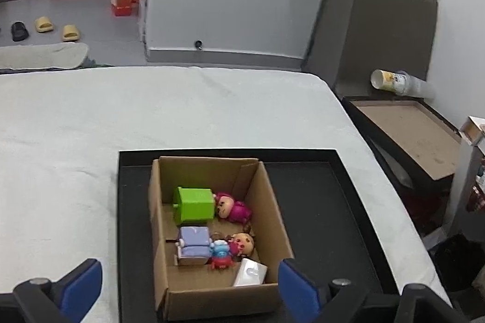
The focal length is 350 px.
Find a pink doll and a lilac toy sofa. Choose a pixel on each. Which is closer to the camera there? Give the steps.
Pink doll: pixel (233, 209), depth ~ 51.8 cm
Lilac toy sofa: pixel (193, 241), depth ~ 45.4 cm
Comparison: 45.4 < 51.8
Answer: lilac toy sofa
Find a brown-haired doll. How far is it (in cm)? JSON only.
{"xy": [243, 241], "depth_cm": 48.1}
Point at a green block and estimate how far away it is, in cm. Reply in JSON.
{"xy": [194, 204], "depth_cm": 48.9}
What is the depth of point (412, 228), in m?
0.576
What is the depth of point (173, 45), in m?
1.832
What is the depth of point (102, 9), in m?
2.296
